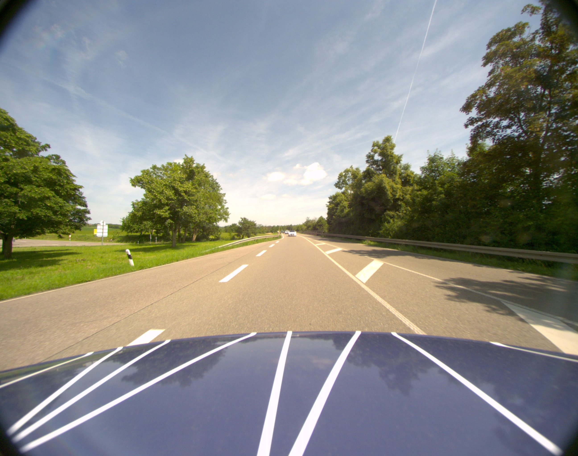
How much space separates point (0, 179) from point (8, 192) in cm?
70

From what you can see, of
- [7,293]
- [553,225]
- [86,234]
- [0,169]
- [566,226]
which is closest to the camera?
[7,293]

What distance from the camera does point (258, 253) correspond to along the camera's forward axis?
47.1ft

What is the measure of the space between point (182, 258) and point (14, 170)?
31.8ft

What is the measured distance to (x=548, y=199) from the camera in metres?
8.96

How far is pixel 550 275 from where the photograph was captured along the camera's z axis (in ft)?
22.3

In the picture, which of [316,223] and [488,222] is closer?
[488,222]

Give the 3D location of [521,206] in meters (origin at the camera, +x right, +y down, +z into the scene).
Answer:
(11.29, -1.18, 9.88)

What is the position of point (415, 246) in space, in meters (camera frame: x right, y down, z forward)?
(8.55, 1.10, 13.85)

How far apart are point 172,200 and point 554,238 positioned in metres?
29.2

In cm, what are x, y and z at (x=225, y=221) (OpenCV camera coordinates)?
(-1392, -177, 4340)

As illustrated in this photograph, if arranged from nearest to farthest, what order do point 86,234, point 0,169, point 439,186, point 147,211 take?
point 0,169 < point 439,186 < point 147,211 < point 86,234

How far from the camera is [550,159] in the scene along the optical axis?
8532 mm

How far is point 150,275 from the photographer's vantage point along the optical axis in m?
8.43

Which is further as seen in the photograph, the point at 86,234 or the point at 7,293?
the point at 86,234

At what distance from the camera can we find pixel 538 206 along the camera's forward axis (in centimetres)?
907

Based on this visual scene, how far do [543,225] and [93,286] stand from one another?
1746 centimetres

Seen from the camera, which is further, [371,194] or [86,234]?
[86,234]

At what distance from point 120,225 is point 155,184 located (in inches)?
2427

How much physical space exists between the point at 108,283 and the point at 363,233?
25078 mm

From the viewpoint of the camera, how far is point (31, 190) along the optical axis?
1128 centimetres

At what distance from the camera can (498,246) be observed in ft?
33.7

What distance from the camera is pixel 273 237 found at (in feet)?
102
